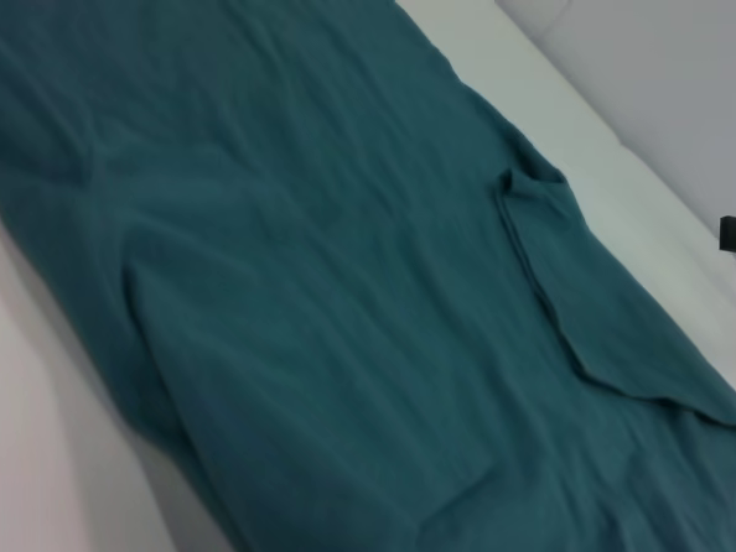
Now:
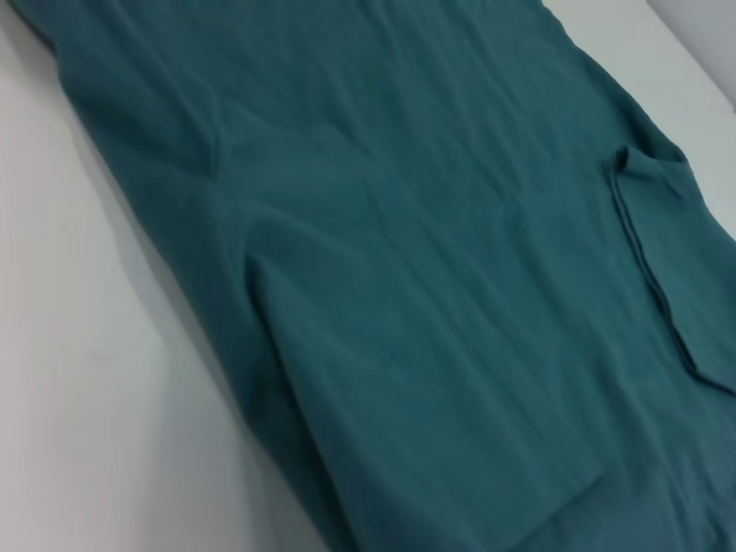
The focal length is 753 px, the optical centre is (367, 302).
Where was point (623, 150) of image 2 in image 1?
[507, 173]
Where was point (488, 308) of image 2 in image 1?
[377, 315]
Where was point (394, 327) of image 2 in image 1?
[280, 331]
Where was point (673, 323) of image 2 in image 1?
[560, 329]
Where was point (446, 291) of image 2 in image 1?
[334, 298]
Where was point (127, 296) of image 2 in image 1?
out of view
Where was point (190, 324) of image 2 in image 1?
[59, 330]
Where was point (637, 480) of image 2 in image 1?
[527, 472]
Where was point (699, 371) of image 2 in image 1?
[587, 373]
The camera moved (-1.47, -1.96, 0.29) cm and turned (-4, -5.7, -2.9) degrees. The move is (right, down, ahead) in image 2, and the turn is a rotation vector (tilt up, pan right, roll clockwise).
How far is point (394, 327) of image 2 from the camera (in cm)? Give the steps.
Same point in image 1: (280, 331)
Lens distortion: small
Without the rotation = (280, 331) rotated by (4, 5.7, 2.9) degrees = (355, 276)
Disparity in y = 276 - 327 = -51 px
Pixels from centre = 276 - 302 = -26 px
Depth = (focal length * move down - pixels from centre * move ahead) / disparity = (753 * (-1.96) - (-26) * 0.29) / (-51) = (-1475.88 - (-7.54)) / (-51) = -1468.34 / (-51) = 28.8 cm
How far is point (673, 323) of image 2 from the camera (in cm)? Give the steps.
Same point in image 1: (560, 329)
Lens distortion: small
Without the rotation = (560, 329) rotated by (4, 5.7, 2.9) degrees = (642, 288)
Disparity in y = 288 - 323 = -35 px
Pixels from centre = 288 - 302 = -14 px
Depth = (focal length * move down - pixels from centre * move ahead) / disparity = (753 * (-1.96) - (-14) * 0.29) / (-35) = (-1475.88 - (-4.06)) / (-35) = -1471.82 / (-35) = 42.1 cm
